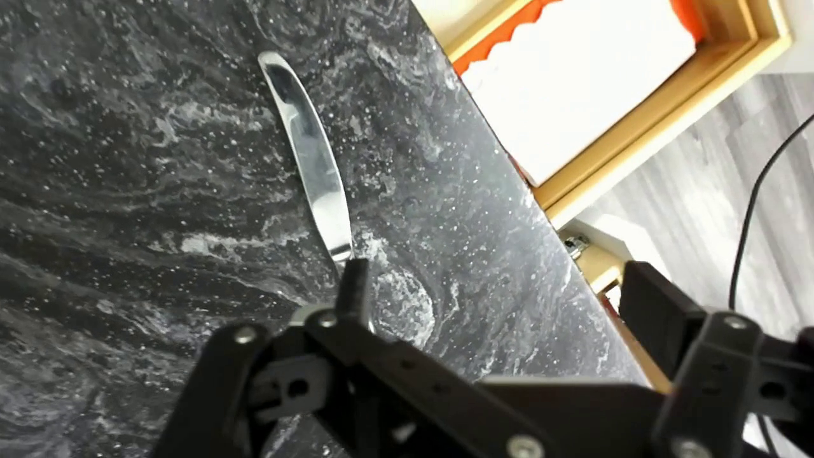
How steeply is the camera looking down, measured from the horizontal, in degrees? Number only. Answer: 70
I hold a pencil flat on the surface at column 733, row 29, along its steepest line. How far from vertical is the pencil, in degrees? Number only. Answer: 8
